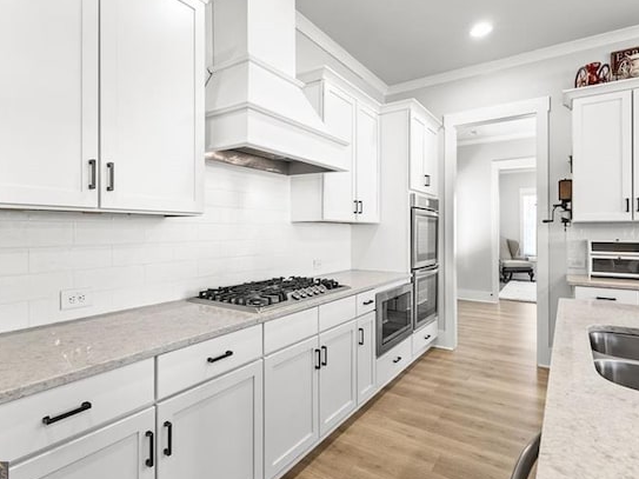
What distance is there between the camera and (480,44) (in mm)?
3545

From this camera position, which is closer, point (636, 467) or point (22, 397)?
point (636, 467)

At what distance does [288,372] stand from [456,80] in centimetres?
364

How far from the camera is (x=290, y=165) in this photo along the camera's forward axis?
2.75 metres

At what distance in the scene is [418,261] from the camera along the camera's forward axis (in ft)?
12.0

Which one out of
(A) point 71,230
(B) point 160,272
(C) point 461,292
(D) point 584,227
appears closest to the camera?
(A) point 71,230

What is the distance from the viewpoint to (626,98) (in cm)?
311

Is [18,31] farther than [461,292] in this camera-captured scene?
No

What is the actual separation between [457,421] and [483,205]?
523 centimetres

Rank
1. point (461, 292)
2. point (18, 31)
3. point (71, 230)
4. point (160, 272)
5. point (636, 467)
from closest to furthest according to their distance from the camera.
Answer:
point (636, 467), point (18, 31), point (71, 230), point (160, 272), point (461, 292)

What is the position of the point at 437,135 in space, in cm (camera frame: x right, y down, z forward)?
(129, -114, 420)

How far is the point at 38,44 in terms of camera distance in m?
1.28

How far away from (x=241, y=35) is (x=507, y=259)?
887 centimetres

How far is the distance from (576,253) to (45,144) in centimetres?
401

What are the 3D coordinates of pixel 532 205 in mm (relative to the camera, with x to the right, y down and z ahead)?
(5376, -866, 9761)

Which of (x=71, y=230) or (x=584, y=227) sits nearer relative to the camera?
(x=71, y=230)

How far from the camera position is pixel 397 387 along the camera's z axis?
321 centimetres

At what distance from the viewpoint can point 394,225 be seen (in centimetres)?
362

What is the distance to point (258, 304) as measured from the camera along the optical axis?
188 centimetres

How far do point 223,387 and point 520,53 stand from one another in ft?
13.2

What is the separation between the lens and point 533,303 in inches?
261

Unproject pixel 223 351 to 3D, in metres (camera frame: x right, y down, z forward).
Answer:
(-0.40, 0.46, 1.58)

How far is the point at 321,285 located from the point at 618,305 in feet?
5.08
